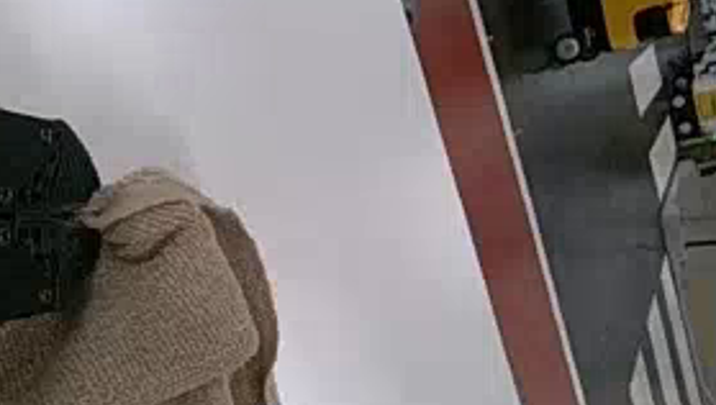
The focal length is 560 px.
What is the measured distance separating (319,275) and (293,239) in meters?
0.03

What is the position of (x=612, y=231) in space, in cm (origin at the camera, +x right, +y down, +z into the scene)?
(186.1, 22.4, 437.5)

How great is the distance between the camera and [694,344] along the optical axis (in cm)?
618.3

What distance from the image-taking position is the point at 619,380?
397.0 cm

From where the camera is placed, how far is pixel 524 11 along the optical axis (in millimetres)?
3531

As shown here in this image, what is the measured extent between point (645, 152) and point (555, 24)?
8.396ft

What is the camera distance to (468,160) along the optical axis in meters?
2.53

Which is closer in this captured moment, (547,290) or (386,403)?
(386,403)

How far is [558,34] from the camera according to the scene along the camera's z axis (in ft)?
13.29

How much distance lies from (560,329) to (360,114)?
3.06m

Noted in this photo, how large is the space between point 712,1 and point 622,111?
8.63 m

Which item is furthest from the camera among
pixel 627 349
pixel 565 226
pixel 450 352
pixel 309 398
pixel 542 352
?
pixel 627 349

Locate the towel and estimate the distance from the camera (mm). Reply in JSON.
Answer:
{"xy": [168, 334], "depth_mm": 200}

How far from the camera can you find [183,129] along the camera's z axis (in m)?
0.29

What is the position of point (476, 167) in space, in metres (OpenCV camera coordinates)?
(0.516, -0.153, 2.582)

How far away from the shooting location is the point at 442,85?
2.43 metres

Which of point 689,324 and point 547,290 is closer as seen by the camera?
point 547,290

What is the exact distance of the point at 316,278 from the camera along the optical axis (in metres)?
0.35
